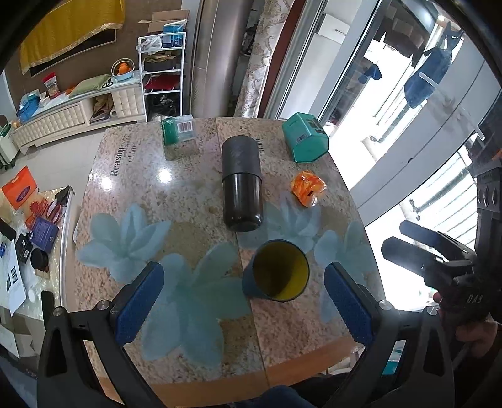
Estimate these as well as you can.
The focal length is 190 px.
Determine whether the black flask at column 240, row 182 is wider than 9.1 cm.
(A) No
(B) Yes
(A)
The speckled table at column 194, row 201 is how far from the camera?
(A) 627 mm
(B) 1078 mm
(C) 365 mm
(C)
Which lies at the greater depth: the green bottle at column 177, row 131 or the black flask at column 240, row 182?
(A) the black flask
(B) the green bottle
(B)
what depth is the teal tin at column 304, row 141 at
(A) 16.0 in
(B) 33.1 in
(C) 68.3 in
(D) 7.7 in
(A)
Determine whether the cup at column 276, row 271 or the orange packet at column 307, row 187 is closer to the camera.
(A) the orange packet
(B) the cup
(B)
